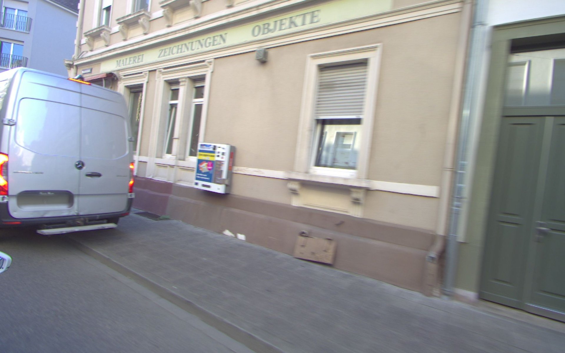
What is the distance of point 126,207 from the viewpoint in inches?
211

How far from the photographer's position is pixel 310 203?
17.7 ft

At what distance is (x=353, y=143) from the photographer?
532 centimetres

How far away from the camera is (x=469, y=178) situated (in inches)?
155

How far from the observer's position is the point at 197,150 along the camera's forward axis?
810cm

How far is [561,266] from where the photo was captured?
355 cm

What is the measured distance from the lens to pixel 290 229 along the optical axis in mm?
5328

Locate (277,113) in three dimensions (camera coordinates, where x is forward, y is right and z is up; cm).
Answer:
(586, -14, 138)

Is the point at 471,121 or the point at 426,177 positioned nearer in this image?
the point at 471,121

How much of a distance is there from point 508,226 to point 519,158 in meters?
0.88

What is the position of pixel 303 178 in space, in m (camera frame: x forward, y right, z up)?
(5.17, 0.36, 0.11)

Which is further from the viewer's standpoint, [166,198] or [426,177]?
[166,198]

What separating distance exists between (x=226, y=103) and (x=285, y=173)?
2448mm

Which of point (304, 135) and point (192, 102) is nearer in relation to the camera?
point (304, 135)

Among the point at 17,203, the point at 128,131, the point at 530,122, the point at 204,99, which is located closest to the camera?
the point at 530,122

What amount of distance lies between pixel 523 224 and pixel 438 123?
166cm

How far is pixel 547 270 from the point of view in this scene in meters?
3.60

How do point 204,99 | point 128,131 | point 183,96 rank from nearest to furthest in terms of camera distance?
point 128,131 < point 204,99 < point 183,96

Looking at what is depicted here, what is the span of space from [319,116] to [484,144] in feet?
8.77

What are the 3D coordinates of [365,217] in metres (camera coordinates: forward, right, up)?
(4.72, 1.33, -0.52)

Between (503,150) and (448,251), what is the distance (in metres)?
1.49

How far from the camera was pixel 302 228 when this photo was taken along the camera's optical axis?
17.0ft

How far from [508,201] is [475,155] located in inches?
28.4
